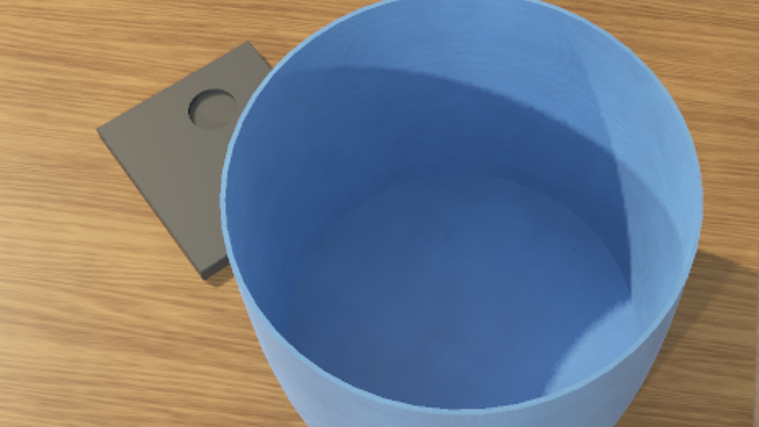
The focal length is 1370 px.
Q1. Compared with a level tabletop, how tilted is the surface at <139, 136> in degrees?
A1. approximately 0°

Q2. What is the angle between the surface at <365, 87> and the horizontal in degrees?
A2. approximately 89°

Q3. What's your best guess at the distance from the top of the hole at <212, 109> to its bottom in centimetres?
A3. approximately 0.3 cm

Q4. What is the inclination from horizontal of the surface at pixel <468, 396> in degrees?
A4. approximately 0°

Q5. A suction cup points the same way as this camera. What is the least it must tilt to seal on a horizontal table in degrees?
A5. approximately 27°

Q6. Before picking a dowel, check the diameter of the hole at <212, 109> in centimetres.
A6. approximately 2.1 cm

